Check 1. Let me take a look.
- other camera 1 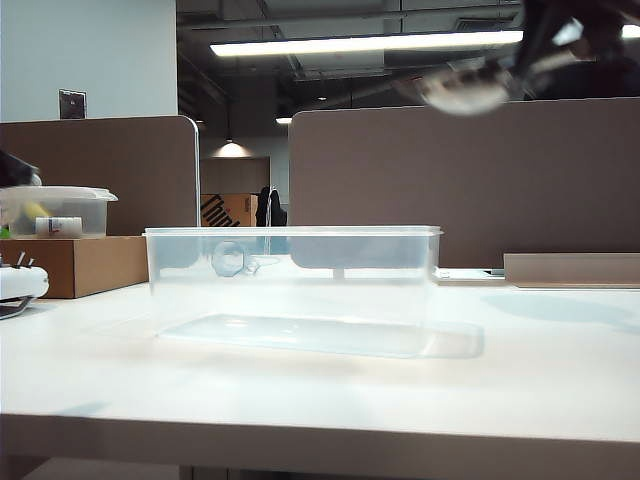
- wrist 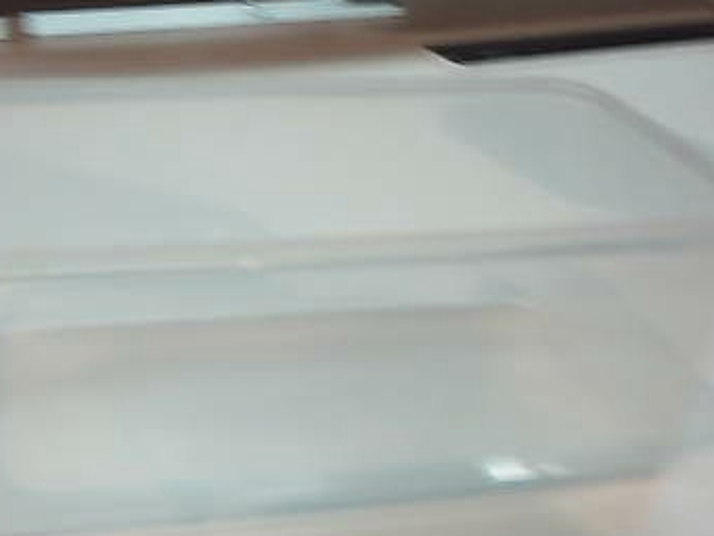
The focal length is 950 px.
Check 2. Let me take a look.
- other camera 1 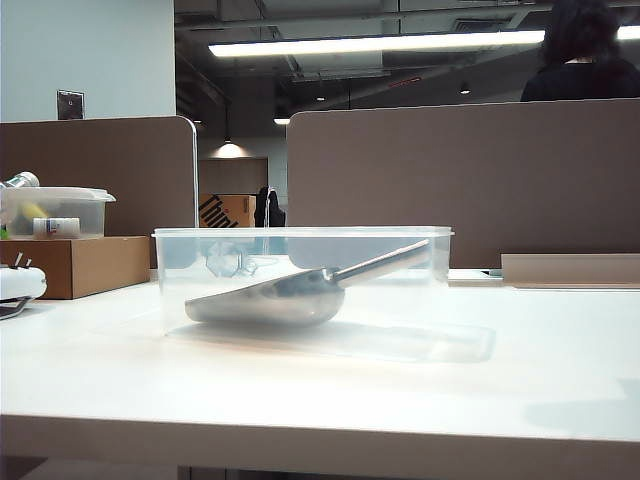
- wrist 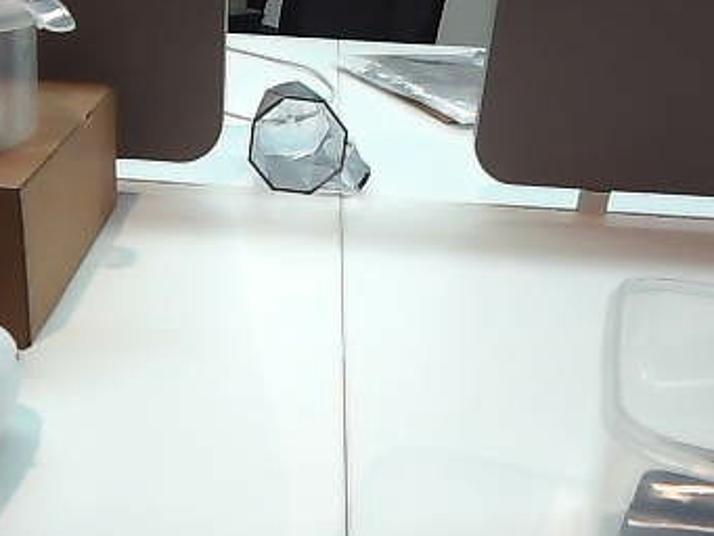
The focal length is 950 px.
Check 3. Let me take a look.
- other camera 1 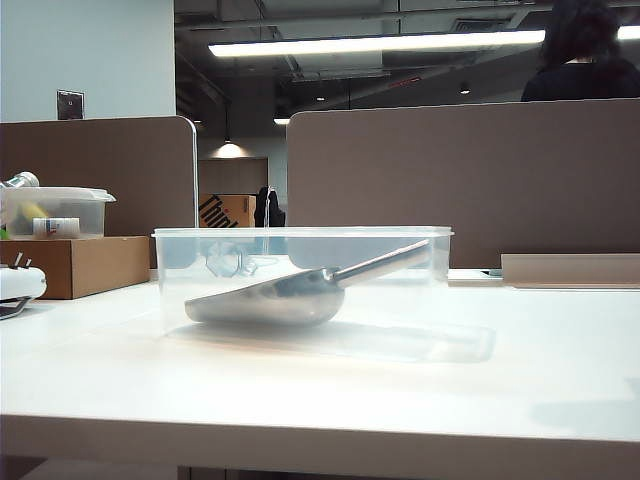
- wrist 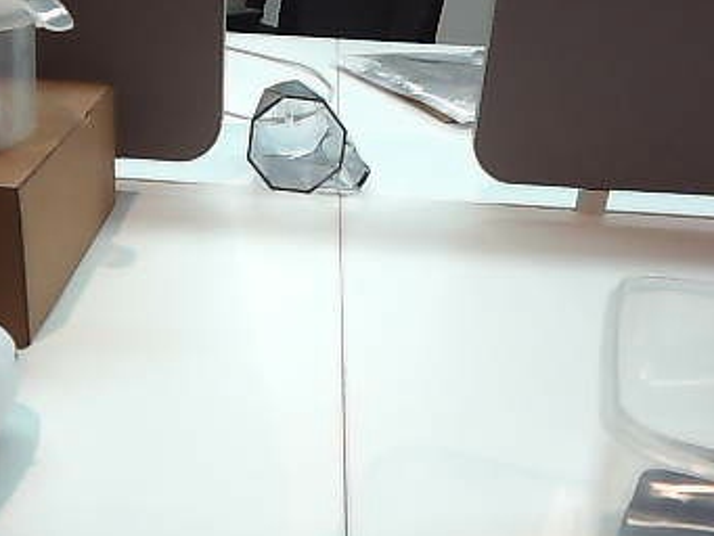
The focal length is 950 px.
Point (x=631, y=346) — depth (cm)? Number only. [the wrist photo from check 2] 55.3
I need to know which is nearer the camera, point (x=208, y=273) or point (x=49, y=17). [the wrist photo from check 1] point (x=208, y=273)
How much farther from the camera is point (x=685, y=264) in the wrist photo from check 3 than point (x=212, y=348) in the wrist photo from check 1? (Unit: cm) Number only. 29.4
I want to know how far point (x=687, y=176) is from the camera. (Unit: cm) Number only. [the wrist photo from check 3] 75.2
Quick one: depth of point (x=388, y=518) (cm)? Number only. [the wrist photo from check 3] 39.2
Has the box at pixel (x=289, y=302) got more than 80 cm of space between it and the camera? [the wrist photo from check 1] nope
